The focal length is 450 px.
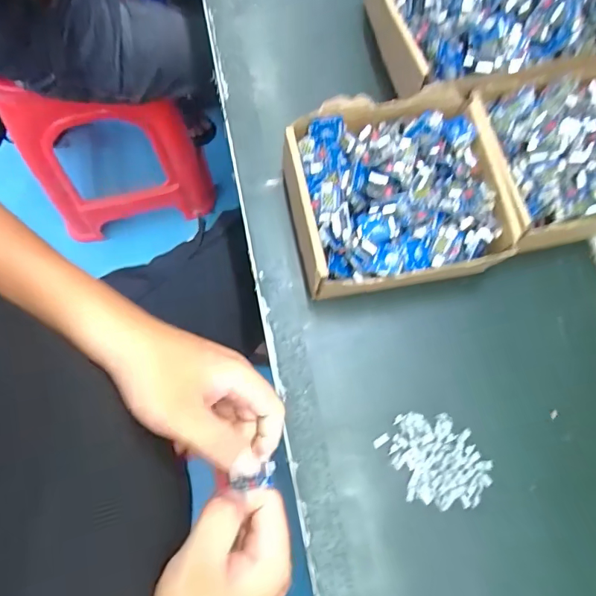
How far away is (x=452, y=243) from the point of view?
0.354 meters

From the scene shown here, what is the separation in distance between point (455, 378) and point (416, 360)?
36 mm

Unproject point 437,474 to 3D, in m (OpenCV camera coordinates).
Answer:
(0.106, 0.134, 0.343)

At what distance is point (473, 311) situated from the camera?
403 millimetres

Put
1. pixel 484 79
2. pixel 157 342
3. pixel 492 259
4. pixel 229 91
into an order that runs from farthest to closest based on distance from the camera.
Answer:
pixel 229 91 > pixel 484 79 > pixel 492 259 > pixel 157 342

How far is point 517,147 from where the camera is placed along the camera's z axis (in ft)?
1.237

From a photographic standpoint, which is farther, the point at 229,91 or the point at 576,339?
the point at 229,91

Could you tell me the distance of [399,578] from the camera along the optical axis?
333 mm

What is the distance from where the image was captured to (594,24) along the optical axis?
0.400 metres

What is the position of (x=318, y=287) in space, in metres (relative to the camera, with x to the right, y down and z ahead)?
(0.016, -0.008, 0.352)

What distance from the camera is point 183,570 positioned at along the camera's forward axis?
0.907 ft

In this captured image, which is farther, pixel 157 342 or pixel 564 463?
pixel 564 463

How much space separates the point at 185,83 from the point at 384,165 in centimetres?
59.9

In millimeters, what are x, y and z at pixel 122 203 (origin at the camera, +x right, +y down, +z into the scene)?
(-438, -235, 1129)

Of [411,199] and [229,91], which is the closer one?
[411,199]

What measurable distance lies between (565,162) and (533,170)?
0.084 ft

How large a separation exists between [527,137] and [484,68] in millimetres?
70

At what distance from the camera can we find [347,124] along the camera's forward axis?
1.248ft

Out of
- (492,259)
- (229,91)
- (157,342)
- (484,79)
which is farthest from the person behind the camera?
(229,91)

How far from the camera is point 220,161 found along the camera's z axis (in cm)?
125.7

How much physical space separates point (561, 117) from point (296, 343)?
0.284 meters

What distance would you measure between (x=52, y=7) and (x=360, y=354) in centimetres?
60.6

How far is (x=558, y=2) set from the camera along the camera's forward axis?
1.267 feet
